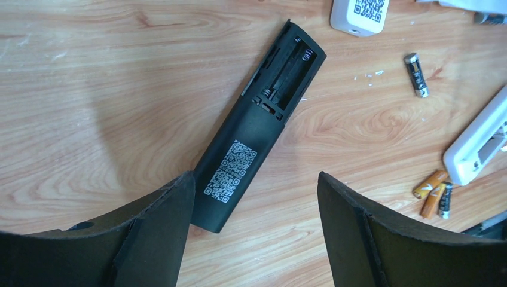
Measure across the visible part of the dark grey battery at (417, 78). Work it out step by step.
Physical span ~ 4.3 cm
Endpoints: (409, 53), (424, 97)
Span in the image = sqrt((424 - 409)**2 + (97 - 53)**2) = 46 px
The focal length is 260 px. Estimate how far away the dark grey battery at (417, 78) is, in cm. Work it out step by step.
Distance from the camera = focal length * physical span / span in the image = 260 * 4.3 / 46 = 24.3 cm
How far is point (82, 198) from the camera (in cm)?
15.5
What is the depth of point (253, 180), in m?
0.20
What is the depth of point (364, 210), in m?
0.09
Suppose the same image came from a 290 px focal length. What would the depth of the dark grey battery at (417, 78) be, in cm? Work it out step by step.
Distance from the camera = focal length * physical span / span in the image = 290 * 4.3 / 46 = 27.1 cm
